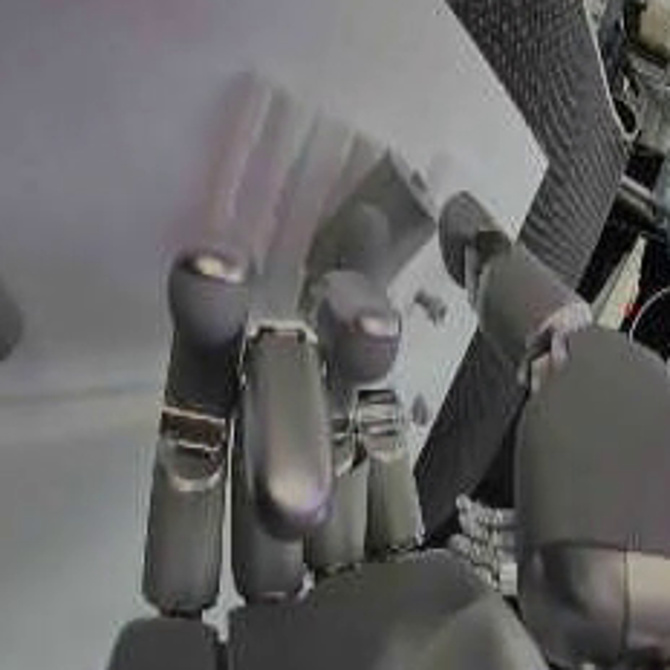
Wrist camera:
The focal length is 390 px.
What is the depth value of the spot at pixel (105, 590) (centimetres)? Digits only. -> 17
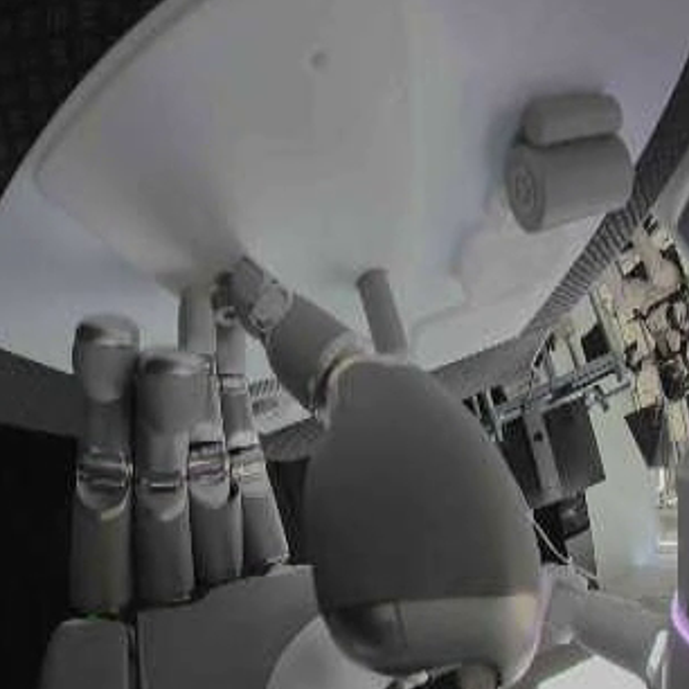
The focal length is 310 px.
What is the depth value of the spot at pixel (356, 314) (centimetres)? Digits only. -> 20
